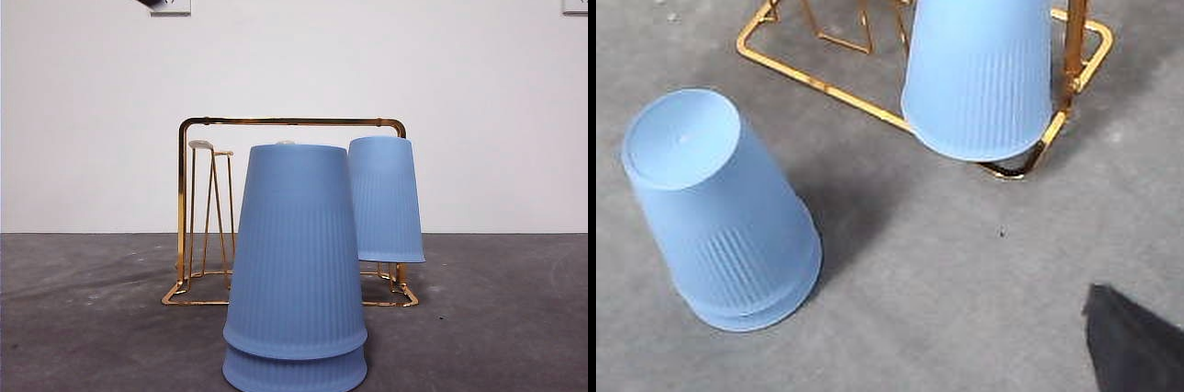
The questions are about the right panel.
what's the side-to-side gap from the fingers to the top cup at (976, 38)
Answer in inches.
2.5 inches to the right
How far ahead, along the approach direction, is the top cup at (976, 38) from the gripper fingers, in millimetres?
around 260 millimetres
